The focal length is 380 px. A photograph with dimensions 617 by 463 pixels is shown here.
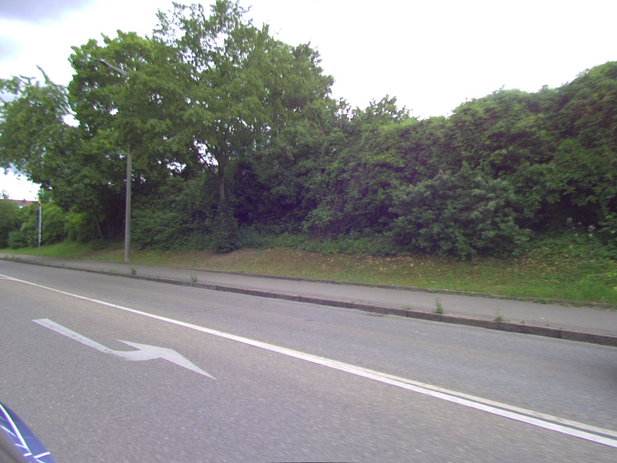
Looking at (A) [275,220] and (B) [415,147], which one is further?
(A) [275,220]

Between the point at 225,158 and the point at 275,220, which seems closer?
the point at 225,158

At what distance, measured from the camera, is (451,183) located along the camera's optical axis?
38.7 ft

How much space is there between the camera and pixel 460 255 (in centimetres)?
1175

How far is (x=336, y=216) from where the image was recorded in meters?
15.9

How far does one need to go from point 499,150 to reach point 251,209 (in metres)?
12.3

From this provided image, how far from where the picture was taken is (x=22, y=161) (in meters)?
25.2

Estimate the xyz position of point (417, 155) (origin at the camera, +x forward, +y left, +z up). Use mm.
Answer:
(13129, -3759, 2530)

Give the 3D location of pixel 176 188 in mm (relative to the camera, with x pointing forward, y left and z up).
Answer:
(25434, 8651, 2760)

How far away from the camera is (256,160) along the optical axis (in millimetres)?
19945

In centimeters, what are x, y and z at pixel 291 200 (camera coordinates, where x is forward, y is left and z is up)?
(1784, 79, 141)

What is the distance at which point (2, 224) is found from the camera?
47.2m

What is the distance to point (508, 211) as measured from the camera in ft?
35.1

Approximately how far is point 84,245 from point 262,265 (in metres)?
24.8

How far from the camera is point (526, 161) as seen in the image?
34.6 ft

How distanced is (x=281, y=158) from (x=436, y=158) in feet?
37.4

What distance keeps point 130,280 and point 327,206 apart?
8507mm

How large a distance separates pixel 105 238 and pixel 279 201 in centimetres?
2029

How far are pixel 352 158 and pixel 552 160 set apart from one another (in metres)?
6.94

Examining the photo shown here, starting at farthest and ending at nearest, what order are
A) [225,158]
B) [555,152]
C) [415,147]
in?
[225,158] > [415,147] > [555,152]

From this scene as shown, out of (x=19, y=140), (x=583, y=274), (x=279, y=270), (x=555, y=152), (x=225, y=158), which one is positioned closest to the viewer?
(x=583, y=274)

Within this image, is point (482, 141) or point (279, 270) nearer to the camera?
point (482, 141)

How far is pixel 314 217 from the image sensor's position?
16113 mm
